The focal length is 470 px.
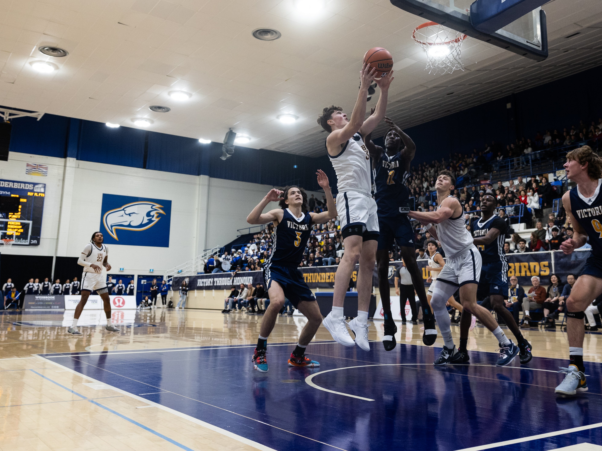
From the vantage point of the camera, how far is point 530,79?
1845 centimetres

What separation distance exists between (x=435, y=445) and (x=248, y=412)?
1.21 m

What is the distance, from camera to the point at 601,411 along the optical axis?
10.3ft

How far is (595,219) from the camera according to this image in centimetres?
372

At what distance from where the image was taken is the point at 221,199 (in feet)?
98.2

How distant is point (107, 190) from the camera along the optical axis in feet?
86.7

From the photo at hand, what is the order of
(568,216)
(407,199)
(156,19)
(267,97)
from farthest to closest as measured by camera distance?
(267,97), (156,19), (407,199), (568,216)

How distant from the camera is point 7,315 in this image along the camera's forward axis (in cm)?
1600

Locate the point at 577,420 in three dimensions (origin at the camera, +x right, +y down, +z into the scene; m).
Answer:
(1.68, 1.19, 2.89)

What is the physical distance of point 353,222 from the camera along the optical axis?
173 inches

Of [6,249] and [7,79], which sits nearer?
[7,79]

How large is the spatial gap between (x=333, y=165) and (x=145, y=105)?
1539cm

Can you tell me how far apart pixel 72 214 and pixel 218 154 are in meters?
9.25

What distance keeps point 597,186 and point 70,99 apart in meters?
18.0

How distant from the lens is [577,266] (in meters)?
11.0

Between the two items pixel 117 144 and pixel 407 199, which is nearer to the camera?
pixel 407 199

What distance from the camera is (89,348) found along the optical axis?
640cm

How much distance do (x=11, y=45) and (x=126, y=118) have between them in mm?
6410

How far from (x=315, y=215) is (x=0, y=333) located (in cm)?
694

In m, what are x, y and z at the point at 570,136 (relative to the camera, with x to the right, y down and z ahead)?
(9.46, -3.13, 16.66)

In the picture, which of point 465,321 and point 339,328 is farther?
point 465,321

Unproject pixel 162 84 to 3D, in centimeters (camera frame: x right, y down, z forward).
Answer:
(-472, -481, 1608)

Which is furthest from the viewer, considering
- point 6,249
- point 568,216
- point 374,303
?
point 6,249
